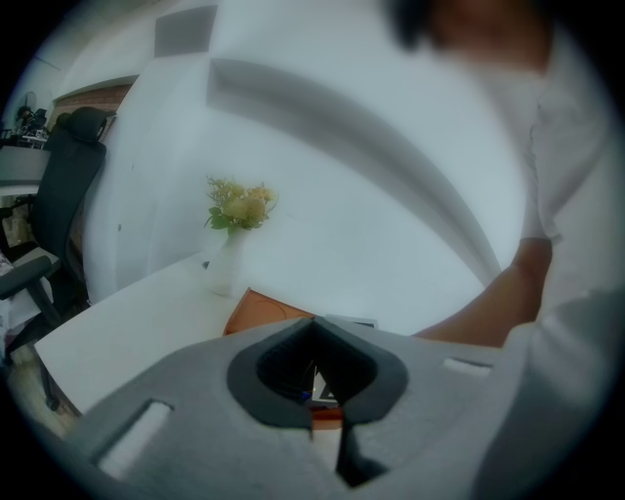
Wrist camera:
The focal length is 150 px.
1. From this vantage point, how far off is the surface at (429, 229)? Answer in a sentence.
Measured from the camera, the surface at (429, 229) is 67.9 centimetres away.
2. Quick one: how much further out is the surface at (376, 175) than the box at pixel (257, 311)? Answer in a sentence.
From the camera, the surface at (376, 175) is more distant than the box at pixel (257, 311) by 27.8 centimetres.
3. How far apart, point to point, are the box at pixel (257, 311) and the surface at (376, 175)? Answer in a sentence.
The vector from the box at pixel (257, 311) to the surface at (376, 175) has a length of 67.5 centimetres.
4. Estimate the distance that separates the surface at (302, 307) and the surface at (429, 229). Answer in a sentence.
The straight-line distance between the surface at (302, 307) and the surface at (429, 229) is 78.1 centimetres.
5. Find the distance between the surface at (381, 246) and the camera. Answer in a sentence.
The surface at (381, 246) appears at a camera distance of 65.5 centimetres.
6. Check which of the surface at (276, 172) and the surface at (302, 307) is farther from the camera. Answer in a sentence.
Given the surface at (276, 172) and the surface at (302, 307), the farther one from the lens is the surface at (302, 307).
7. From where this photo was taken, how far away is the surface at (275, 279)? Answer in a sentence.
From the look of it, the surface at (275, 279) is 61.7 centimetres from the camera.
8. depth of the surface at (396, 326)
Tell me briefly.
The depth at the surface at (396, 326) is 78.9 centimetres.
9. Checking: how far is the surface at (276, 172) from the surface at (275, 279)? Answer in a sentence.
The distance from the surface at (276, 172) to the surface at (275, 279) is 44.1 centimetres.
